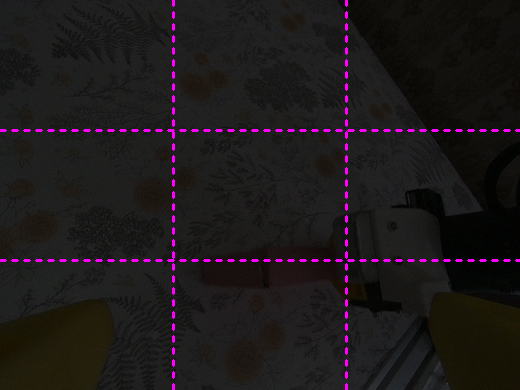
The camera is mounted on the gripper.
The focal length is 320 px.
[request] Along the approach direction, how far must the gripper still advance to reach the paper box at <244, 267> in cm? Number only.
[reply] 13.4
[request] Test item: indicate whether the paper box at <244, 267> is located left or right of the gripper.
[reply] left
